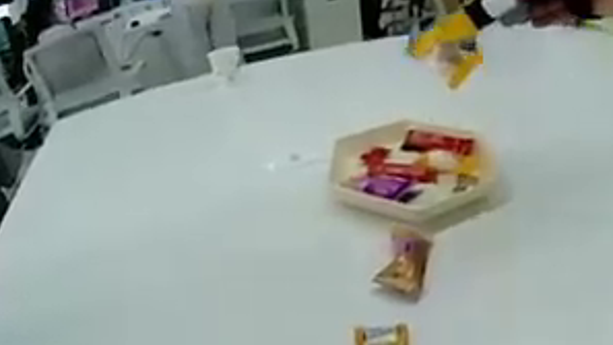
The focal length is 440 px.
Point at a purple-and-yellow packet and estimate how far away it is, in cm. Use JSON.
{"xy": [403, 265], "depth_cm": 37.7}
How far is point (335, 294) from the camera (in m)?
0.379
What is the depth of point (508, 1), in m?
0.357
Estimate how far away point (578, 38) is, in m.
1.155
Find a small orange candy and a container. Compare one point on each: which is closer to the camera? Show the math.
Small orange candy: pixel (380, 341), depth ≈ 32.5 cm
Container: pixel (413, 174), depth ≈ 51.2 cm
Comparison: 32.5 < 51.2
Closer to the camera: small orange candy
